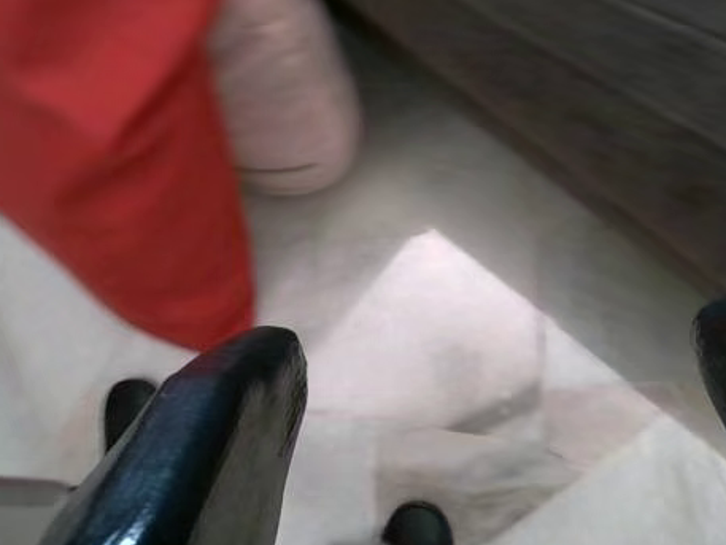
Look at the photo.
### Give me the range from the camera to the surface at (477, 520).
60.1 cm

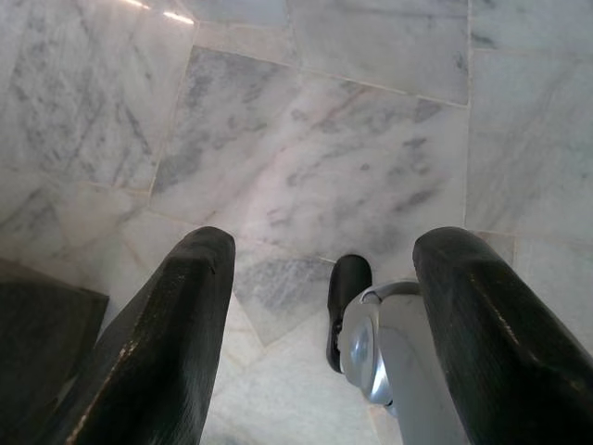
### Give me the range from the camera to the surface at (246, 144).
67.1 cm

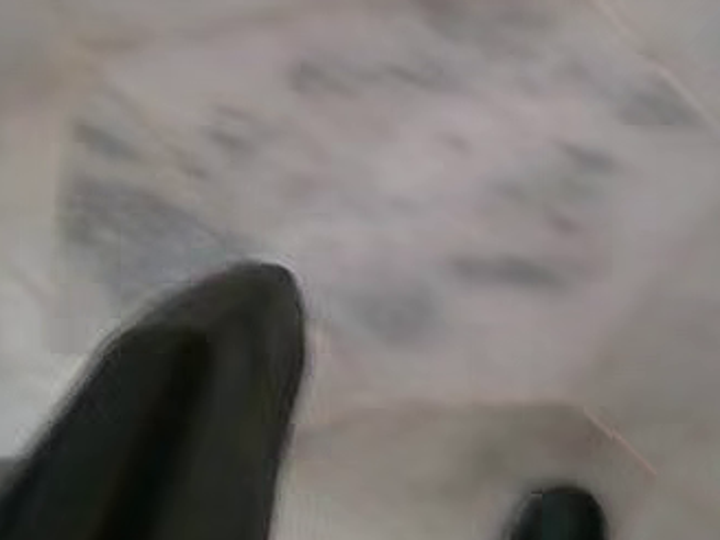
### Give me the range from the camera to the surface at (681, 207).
60.7 cm

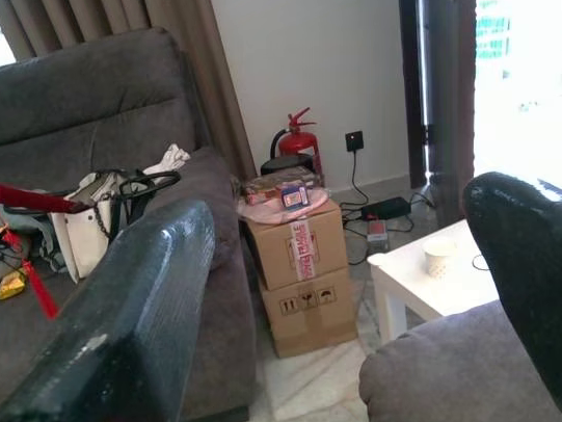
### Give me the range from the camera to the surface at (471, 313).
43.9 cm

